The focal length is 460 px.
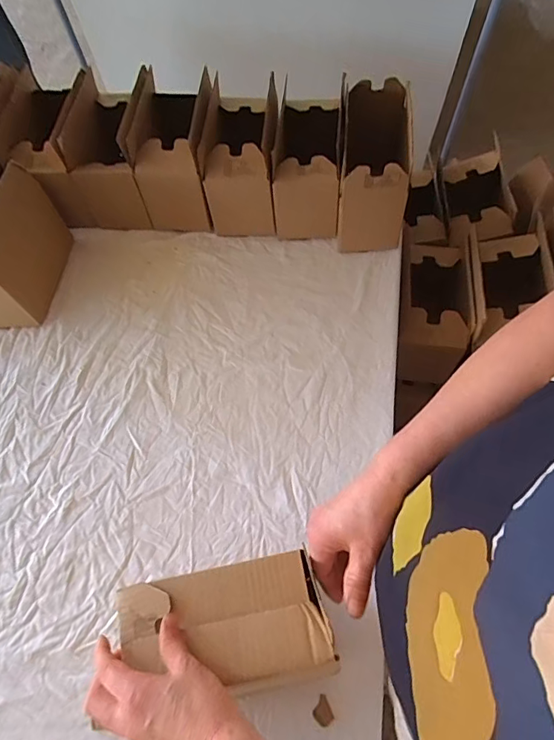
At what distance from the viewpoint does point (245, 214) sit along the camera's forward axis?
2.635 ft

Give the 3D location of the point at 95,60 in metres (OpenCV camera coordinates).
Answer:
(-0.455, -0.773, 1.149)

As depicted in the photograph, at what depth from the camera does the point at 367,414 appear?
681 mm

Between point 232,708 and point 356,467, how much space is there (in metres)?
0.342

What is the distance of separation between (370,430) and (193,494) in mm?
265

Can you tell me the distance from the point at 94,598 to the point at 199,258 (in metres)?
0.557

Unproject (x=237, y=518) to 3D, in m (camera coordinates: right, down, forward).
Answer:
(-0.053, 0.200, 0.627)

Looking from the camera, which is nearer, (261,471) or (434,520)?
(434,520)

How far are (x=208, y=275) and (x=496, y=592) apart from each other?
68.3 centimetres

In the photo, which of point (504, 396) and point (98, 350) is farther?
point (98, 350)

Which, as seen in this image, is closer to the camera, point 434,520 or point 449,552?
point 449,552

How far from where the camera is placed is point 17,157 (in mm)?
770

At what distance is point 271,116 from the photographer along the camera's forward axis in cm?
71.3

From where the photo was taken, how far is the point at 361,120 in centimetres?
79.8

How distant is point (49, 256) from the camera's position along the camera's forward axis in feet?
2.634

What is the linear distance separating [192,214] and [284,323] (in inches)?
10.45

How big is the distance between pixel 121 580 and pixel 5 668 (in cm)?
15.9

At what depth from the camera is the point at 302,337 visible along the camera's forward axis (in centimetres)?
74.7

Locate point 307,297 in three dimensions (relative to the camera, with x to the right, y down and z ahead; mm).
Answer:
(51, -123, 780)

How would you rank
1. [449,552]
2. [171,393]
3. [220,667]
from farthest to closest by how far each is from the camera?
[171,393]
[220,667]
[449,552]

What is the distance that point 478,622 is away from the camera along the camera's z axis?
0.847ft

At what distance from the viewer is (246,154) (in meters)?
0.721

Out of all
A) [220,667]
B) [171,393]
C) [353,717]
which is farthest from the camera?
[171,393]
